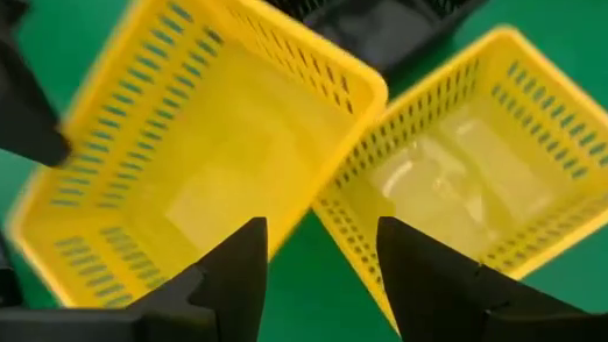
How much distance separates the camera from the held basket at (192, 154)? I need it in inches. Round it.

about 8in

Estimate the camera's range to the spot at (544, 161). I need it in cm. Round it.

about 24cm

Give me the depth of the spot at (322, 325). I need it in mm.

about 262mm

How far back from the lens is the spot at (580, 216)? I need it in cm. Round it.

about 20cm

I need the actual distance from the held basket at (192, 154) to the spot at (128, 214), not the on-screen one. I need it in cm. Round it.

about 5cm

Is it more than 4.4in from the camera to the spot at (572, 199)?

yes

